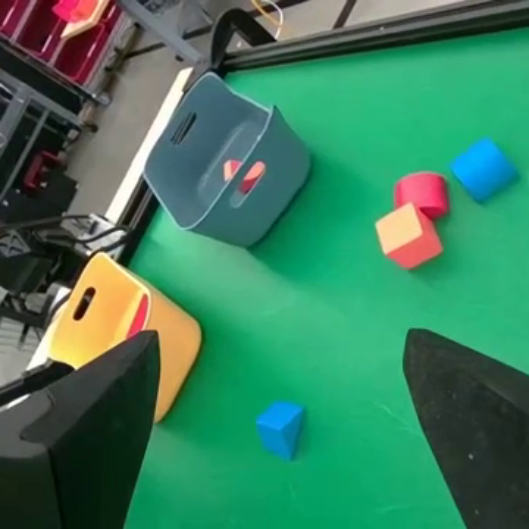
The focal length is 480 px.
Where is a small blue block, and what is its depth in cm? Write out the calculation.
Pixel: (485, 171)
Endpoints: (468, 150), (499, 189)
Span in pixels = √((499 - 468)² + (189 - 150)²) = 50 px
Physical span ≈ 3.3 cm
Distance = focal length × physical span / span in pixels = 480 × 3.3 / 50 = 31.7 cm
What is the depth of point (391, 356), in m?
0.327
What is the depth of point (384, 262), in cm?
36.2
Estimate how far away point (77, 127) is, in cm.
377.4
